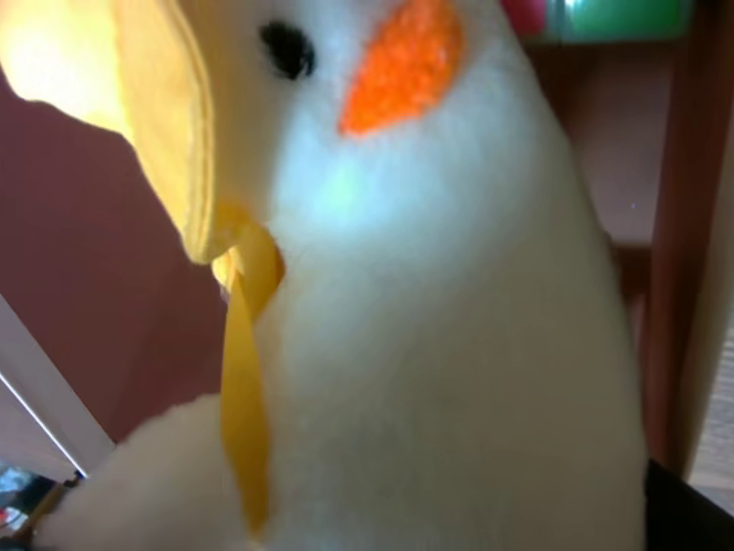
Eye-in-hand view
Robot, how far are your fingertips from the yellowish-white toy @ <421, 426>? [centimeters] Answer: 3.7
